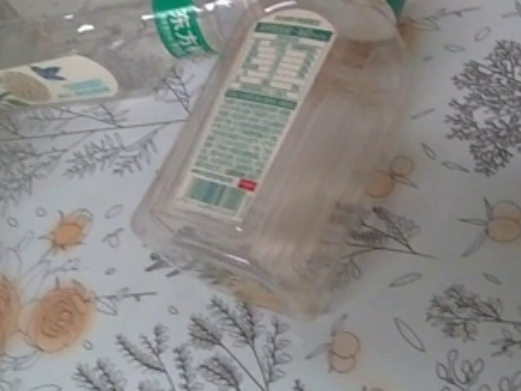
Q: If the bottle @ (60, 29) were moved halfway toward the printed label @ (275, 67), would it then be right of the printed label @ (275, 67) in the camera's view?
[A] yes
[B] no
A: [B] no
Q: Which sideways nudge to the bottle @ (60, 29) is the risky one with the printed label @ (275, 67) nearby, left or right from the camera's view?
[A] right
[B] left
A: [A] right
